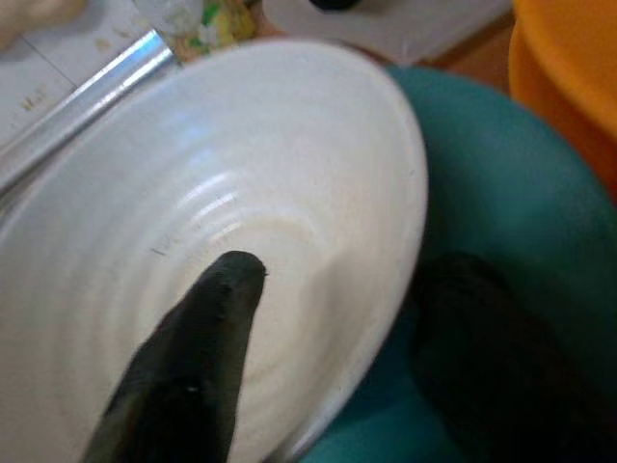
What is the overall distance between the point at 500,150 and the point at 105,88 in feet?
1.53

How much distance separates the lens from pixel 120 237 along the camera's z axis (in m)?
0.18

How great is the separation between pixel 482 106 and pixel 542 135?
0.02 meters

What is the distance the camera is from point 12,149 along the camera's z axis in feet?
1.60

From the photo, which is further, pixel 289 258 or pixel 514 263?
pixel 289 258

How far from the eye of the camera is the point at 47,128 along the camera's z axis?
0.47 meters

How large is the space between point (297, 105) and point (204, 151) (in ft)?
0.18

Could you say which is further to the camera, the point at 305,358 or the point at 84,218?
the point at 84,218

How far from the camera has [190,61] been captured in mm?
368

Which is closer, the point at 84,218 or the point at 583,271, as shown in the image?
the point at 583,271

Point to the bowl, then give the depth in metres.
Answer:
(194, 174), 0.180 metres

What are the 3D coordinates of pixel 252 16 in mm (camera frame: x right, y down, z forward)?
(-54, -207, 379)

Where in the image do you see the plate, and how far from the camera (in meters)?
[521, 222], 0.108 meters

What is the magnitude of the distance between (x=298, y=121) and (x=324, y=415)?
0.11 m

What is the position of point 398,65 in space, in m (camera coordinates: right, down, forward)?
(0.049, -0.087, 0.206)

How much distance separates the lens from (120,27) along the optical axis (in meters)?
0.44

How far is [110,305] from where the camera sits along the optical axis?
168 mm

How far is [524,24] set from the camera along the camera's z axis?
109 mm

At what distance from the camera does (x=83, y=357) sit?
15.5cm
